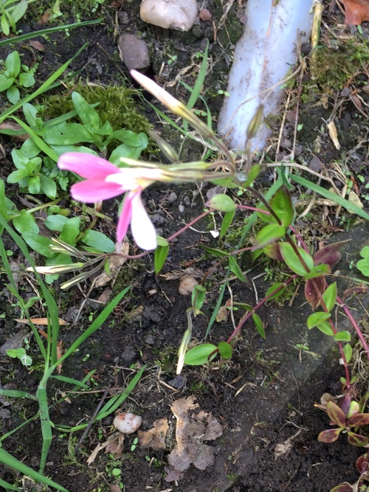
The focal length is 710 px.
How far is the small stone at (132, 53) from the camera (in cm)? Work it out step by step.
Edge pixels: (129, 33), (129, 70)
True size: about 2.3 cm
Apparent size = 70 - 33 = 37 px
Depth = focal length * true size / apparent size = 710 * 2.3 / 37 = 44.1 cm
